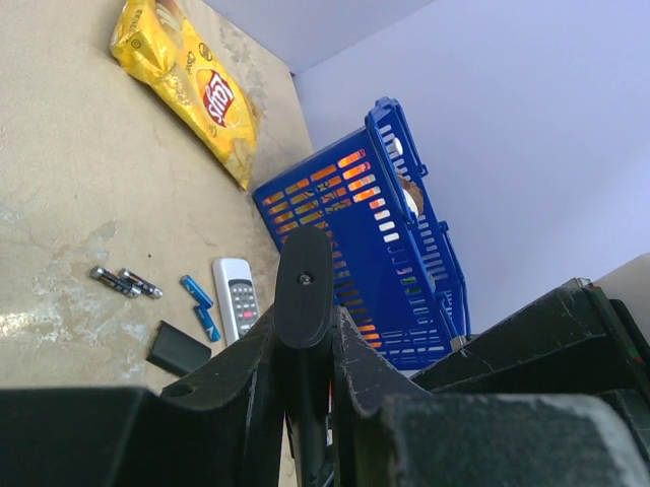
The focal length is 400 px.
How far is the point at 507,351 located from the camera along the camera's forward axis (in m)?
0.157

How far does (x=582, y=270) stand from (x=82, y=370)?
77.3cm

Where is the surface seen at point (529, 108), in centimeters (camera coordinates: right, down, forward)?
(37.3, -26.1, 73.8)

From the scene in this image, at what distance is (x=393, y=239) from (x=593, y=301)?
36.9 cm

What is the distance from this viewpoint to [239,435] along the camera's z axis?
0.069 m

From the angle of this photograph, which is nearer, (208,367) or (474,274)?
(208,367)

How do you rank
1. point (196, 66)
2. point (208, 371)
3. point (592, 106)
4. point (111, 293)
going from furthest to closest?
point (592, 106), point (196, 66), point (111, 293), point (208, 371)

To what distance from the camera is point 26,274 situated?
273 millimetres

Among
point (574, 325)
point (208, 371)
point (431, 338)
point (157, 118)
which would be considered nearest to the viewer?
point (208, 371)

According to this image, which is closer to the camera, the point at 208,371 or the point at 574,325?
the point at 208,371

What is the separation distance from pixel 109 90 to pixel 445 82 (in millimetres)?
632

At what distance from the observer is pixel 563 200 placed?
723 mm

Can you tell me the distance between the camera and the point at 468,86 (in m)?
0.778

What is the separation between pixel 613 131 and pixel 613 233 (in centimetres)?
18.0

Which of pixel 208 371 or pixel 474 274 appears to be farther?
pixel 474 274

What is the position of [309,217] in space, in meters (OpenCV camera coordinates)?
(-0.031, -0.040, 0.549)

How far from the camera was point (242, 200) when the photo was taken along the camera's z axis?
54.3 cm

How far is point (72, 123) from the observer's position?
341 mm

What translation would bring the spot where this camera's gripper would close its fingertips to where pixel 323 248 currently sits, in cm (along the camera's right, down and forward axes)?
(0.6, -2.4, -4.1)

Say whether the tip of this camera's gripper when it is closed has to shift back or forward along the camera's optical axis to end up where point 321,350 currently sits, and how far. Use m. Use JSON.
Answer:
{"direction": "back", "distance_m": 0.055}

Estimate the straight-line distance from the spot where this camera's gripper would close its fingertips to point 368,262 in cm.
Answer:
40.0

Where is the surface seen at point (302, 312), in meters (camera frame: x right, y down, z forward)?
(-0.007, 0.016, 0.094)

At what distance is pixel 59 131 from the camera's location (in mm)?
326

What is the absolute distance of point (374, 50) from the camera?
84.7 cm

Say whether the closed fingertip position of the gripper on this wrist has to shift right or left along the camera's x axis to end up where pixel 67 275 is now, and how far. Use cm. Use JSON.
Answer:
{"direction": "left", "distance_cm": 19.3}

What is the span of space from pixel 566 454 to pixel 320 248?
3.21 inches

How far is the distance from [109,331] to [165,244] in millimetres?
108
